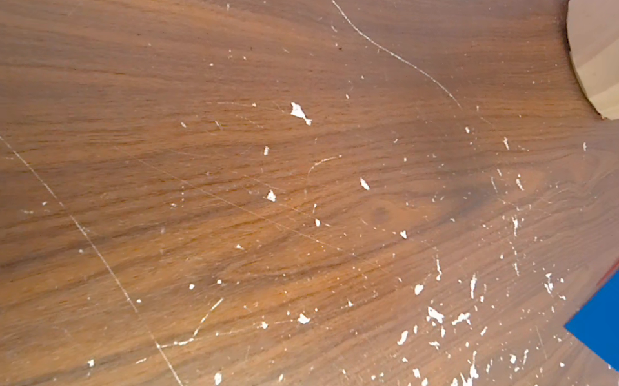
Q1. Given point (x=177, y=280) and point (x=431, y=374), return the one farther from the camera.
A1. point (x=431, y=374)

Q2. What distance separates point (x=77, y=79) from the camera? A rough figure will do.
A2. 19 centimeters

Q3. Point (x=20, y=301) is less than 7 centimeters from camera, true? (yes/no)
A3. no

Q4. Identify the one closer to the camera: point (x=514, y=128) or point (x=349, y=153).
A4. point (x=349, y=153)

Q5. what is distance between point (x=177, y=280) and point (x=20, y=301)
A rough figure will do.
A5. 6 centimeters

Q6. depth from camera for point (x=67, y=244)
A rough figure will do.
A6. 18 centimeters

